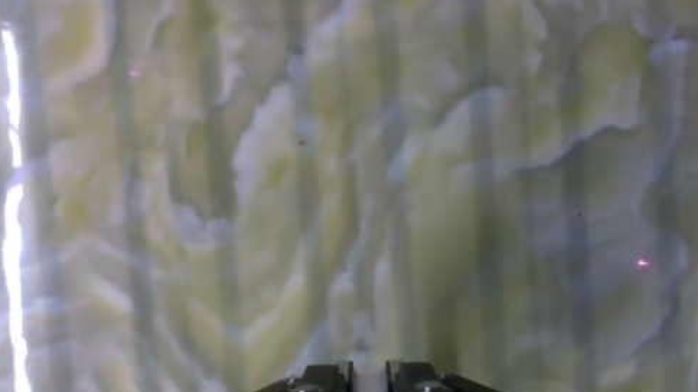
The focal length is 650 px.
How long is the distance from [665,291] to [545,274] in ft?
0.179

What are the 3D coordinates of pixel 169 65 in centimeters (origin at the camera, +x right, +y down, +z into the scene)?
(-8.0, -5.8, 29.6)

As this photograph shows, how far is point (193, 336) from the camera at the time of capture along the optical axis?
303mm

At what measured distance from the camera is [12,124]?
0.301 meters

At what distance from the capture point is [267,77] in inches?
11.56

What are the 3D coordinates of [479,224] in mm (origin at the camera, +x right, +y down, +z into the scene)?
(59, 13, 293)

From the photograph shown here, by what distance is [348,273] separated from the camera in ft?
0.977

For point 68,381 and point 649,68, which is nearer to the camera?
point 649,68

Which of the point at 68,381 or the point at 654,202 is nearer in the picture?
the point at 654,202

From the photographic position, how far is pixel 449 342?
0.297m

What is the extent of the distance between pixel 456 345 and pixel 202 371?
11.7cm

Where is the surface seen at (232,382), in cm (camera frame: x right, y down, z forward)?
(-5.3, 8.6, 30.4)

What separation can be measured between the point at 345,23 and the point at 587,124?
117 mm

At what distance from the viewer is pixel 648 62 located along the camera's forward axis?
11.17 inches

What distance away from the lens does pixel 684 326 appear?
29.1 centimetres

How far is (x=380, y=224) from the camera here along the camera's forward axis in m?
0.296

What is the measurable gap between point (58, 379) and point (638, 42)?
30.3cm

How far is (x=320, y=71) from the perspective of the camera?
29.2cm

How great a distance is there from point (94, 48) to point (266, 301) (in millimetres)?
137

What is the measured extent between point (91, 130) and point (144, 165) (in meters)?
0.028
